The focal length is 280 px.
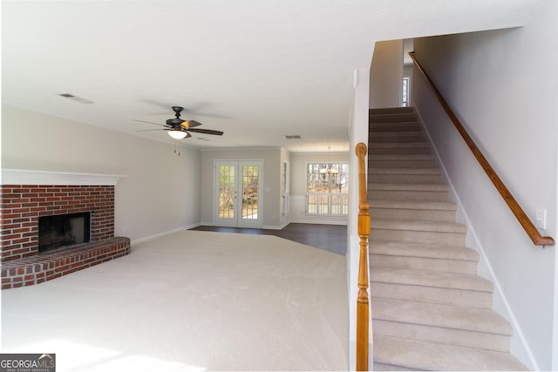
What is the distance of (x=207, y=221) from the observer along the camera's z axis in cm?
841

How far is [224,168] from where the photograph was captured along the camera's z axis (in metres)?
8.36

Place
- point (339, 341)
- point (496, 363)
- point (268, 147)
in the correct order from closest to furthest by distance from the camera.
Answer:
point (496, 363), point (339, 341), point (268, 147)

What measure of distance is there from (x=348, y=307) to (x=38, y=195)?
14.3 feet

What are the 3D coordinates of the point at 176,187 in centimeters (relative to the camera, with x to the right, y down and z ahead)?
(-264, 4, 720)

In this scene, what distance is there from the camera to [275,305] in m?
3.00

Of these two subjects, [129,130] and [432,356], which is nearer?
[432,356]

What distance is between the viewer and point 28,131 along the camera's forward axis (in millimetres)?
3875

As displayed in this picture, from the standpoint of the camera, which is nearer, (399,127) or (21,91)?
(21,91)

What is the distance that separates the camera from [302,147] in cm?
791

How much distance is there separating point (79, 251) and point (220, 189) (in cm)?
446

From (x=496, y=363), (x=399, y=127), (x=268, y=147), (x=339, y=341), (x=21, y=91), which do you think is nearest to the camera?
(x=496, y=363)

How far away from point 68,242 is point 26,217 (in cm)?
92

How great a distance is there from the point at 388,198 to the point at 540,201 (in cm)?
167

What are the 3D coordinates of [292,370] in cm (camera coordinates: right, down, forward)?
(10, 131, 198)

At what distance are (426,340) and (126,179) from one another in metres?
5.51

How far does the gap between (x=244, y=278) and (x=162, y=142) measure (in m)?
4.24

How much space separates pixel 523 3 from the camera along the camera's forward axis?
1.56 metres

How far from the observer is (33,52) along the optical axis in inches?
88.9

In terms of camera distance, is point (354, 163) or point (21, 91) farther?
point (21, 91)

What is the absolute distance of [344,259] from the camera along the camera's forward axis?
483cm

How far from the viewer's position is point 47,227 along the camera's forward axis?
13.8ft

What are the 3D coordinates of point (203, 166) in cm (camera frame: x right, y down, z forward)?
(-226, -58, 839)
